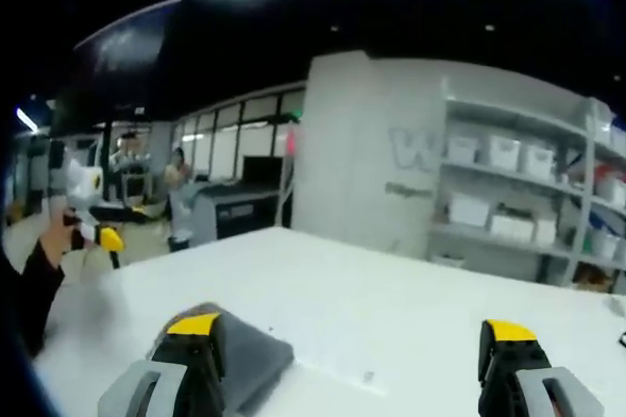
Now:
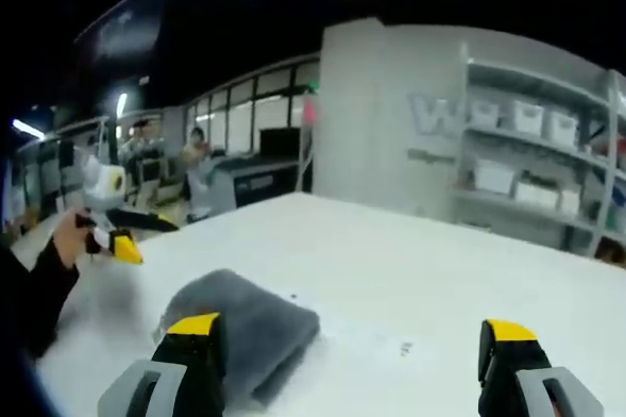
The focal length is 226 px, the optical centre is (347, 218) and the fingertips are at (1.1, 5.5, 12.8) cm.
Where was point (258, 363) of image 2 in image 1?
[242, 382]
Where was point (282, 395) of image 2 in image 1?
[262, 412]
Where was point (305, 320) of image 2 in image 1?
[282, 349]
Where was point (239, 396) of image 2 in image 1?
[227, 409]
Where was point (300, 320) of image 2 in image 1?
[277, 349]
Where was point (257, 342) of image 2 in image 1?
[241, 362]
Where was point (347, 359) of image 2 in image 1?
[319, 384]
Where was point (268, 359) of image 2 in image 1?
[251, 379]
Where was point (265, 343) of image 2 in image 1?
[248, 364]
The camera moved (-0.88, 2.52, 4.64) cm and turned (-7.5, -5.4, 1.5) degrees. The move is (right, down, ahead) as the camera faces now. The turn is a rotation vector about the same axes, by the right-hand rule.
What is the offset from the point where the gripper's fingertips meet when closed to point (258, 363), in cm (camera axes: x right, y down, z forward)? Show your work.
Same point in image 1: (242, 382)
Lens distortion: too large to triangulate
Estimated depth ≈ 18.5 cm
Right of the camera ≈ -9.3 cm
Down from the camera ≈ 15.0 cm
From the fingertips = (right, down, depth) - fingertips = (-9.3, 15.0, 18.5) - (1.1, 5.5, 12.8) = (-10.4, 9.5, 5.7) cm
If I closed now, would that point be between the fingertips? no
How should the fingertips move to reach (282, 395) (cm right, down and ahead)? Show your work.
Same point in image 1: (262, 412)
Lens distortion: too large to triangulate
Estimated depth ≈ 18.8 cm
Right of the camera ≈ -7.3 cm
Down from the camera ≈ 19.8 cm
From the fingertips = (right, down, depth) - fingertips = (-7.3, 19.8, 18.8) - (1.1, 5.5, 12.8) = (-8.4, 14.3, 6.0) cm
If I closed now, would that point be between the fingertips? no
